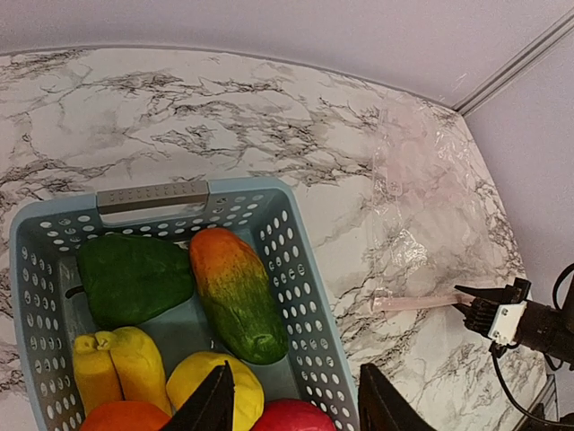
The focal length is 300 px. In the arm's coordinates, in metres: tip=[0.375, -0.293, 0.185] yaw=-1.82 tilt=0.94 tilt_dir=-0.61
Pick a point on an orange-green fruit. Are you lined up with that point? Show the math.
Orange-green fruit: pixel (239, 307)
Going straight down, the gripper lands at: (209, 360)
Gap right in the image ≈ 0.012 m
Gap up in the image ≈ 0.042 m
Image right, in the arm's axes = (cos(yaw), sin(yaw)) = (cos(-1.82), sin(-1.82)) = (-0.247, -0.969)
Image up, in the arm's axes = (-sin(yaw), cos(yaw)) = (0.969, -0.247)
Move = gap right · image right + gap up · image up = 0.012 · (-0.247, -0.969) + 0.042 · (0.969, -0.247) = (0.038, -0.022) m
New position = tip + move = (0.375, -0.293) + (0.038, -0.022) = (0.413, -0.315) m
Length of the move = √(0.038² + (-0.022)²) = 0.044 m
Lined up (within 0.02 m)? 0.044 ≥ 0.02, so no
